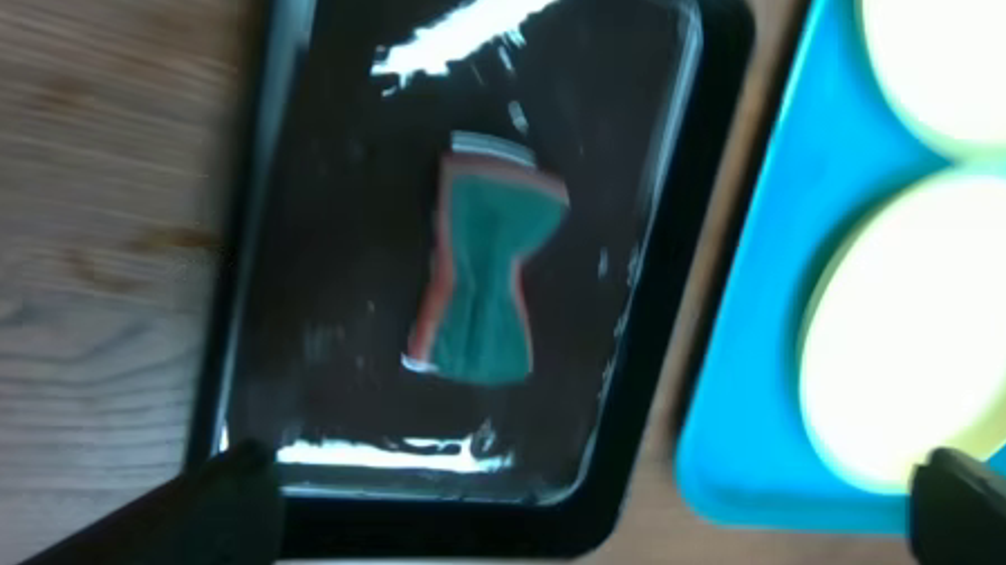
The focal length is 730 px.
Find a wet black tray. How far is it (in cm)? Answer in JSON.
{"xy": [469, 28], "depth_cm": 29.9}
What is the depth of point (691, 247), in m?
0.334
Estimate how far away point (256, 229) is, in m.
0.293
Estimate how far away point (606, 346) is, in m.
0.357
